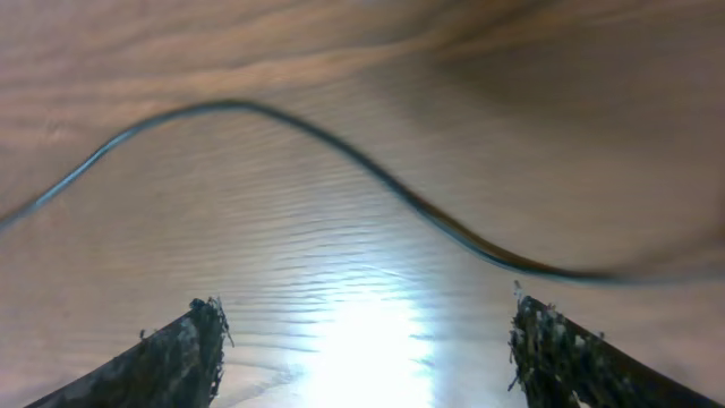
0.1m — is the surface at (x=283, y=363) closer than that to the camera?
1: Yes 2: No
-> 2
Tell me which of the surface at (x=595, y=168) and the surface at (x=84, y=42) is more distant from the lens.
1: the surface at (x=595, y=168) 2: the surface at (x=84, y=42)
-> 2
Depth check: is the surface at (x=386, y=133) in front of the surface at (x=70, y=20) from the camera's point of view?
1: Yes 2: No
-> 1
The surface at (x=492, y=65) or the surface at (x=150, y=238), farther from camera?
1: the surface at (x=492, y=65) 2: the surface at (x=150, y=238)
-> 2
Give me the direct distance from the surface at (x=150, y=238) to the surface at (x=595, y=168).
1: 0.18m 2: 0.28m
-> 2
